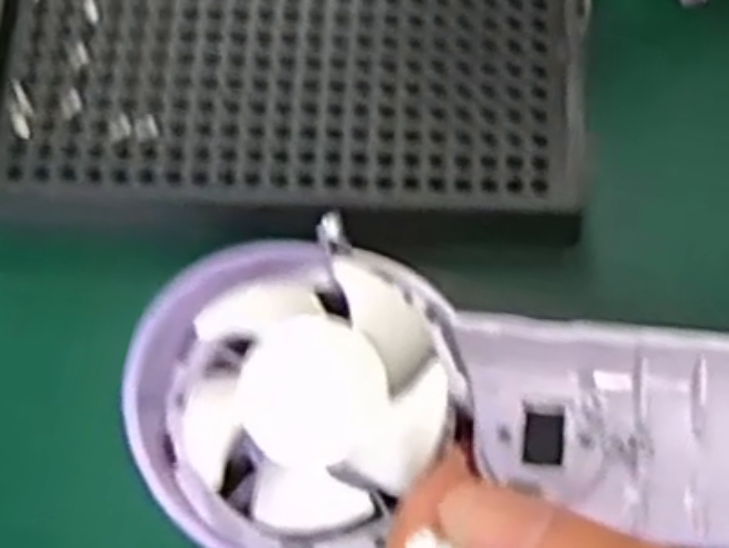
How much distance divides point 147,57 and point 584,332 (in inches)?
4.75

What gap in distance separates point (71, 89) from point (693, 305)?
17.4cm

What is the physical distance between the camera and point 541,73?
0.267 m

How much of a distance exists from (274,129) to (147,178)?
0.030 meters

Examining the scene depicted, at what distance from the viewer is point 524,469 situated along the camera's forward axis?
0.234 m

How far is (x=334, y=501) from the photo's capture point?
8.10 inches

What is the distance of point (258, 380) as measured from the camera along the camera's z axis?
0.217m

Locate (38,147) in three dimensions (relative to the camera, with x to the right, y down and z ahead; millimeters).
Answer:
(-72, -29, 270)

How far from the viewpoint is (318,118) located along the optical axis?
26.7 cm

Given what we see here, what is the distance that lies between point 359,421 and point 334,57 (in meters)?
0.097

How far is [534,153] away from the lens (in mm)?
261

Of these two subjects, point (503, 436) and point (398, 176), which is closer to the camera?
point (503, 436)

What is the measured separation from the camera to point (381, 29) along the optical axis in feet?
0.896

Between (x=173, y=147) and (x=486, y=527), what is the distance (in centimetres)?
11.8

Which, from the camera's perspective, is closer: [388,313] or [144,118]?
[388,313]

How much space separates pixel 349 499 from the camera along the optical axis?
0.204 meters

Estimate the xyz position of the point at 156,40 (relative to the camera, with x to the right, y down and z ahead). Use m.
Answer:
(-0.048, -0.055, 0.275)

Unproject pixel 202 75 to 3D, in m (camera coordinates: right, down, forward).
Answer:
(-0.037, -0.046, 0.273)

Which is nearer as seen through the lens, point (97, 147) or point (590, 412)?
point (590, 412)

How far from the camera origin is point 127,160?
0.267 meters
